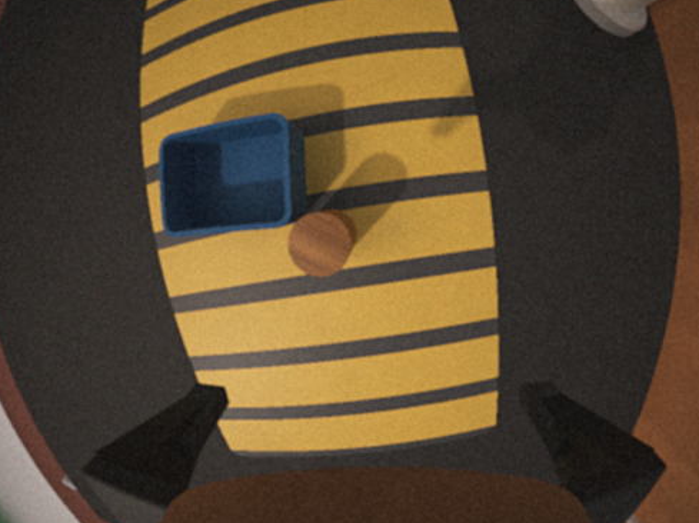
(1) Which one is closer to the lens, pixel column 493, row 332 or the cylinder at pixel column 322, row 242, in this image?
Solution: the cylinder at pixel column 322, row 242
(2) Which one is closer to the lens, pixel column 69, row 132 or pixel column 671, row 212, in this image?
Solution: pixel column 671, row 212
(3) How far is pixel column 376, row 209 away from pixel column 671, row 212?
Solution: 292 mm
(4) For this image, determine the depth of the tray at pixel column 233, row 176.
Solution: 212 mm
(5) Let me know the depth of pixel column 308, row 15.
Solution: 186 mm
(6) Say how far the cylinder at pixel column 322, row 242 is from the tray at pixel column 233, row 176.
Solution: 99 mm
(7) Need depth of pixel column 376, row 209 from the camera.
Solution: 212 mm
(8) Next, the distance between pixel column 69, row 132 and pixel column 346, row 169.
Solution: 303 mm
